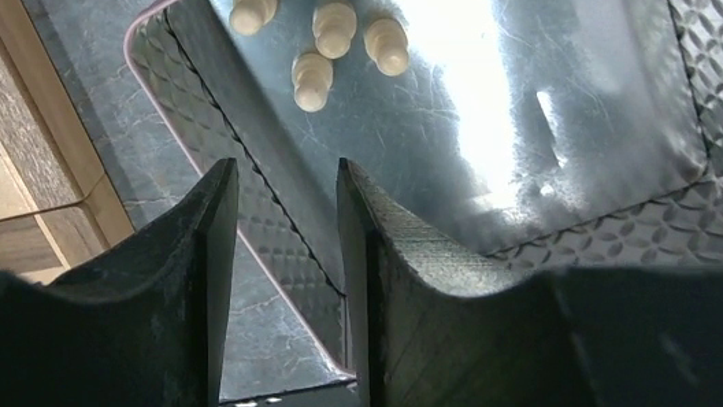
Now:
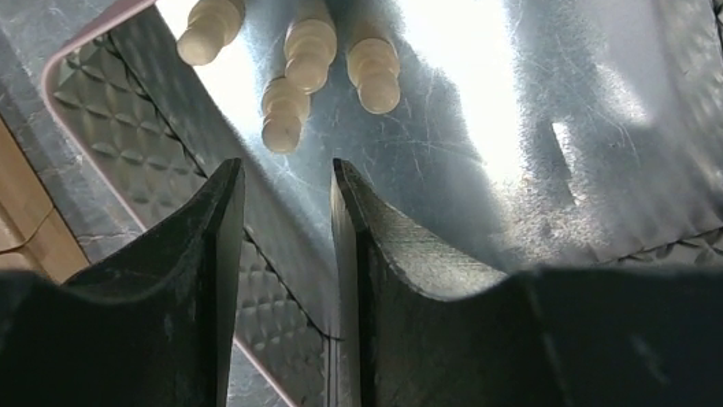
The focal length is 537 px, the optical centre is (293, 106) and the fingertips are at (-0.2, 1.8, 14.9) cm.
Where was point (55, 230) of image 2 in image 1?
[106, 193]
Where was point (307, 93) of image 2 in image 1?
[332, 61]
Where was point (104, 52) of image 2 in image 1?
[162, 29]
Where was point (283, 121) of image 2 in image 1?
[314, 81]
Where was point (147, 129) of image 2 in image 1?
[195, 95]
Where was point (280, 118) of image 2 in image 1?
[308, 84]
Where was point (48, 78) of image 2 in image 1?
[128, 40]
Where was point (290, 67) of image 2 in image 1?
[320, 37]
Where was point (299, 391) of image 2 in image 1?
[321, 332]
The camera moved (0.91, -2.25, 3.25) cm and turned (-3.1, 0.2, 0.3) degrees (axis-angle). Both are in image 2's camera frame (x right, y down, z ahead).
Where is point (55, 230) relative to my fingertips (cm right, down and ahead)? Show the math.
Match in image 1: (106, 193)
Lens distortion: small
With the camera's turn undone = (106, 193) rotated by (3.1, -0.2, -0.3) degrees = (106, 164)
Shift in y = 164 - 230 = -66 px
Pixels from centre = 164 - 106 = 58 px
Depth = (focal length · move down - pixels from centre · move ahead) / shift = (537 · (-2.25) - 58 · 3.25) / (-66) = (-1208.25 - 188.5) / (-66) = -1396.75 / (-66) = 21.2 cm
Right of the camera = (x - centre x) · depth / focal length = (55 - 293) · 21.2 / 537 = -9.4 cm
Down from the camera = (y - centre y) · depth / focal length = (230 - 106) · 21.2 / 537 = 4.9 cm
From the fingertips = (right, down, depth) - fingertips = (-9.4, 4.9, 21.2) - (-0.2, 1.8, 14.9) = (-9.2, 3.1, 6.3) cm
If I closed now, would that point be between the fingertips? no
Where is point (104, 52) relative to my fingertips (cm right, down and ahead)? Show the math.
Match in image 1: (162, 29)
Lens distortion: small
With the camera's turn undone = (162, 29) rotated by (3.1, -0.2, -0.3) degrees = (158, 0)
Shift in x = 158 - 104 = 54 px
Pixels from centre = 158 - 293 = -135 px
Depth = (focal length · move right - pixels from centre · move ahead) / shift = (537 · 0.91 - (-135) · 3.25) / 54 = (488.67 - (-438.75)) / 54 = 927.42 / 54 = 17.2 cm
Right of the camera = (x - centre x) · depth / focal length = (104 - 293) · 17.2 / 537 = -6.1 cm
Down from the camera = (y - centre y) · depth / focal length = (52 - 106) · 17.2 / 537 = -1.7 cm
From the fingertips = (right, down, depth) - fingertips = (-6.1, -1.7, 17.2) - (-0.2, 1.8, 14.9) = (-5.9, -3.5, 2.3) cm
If I closed now, would that point be between the fingertips? no
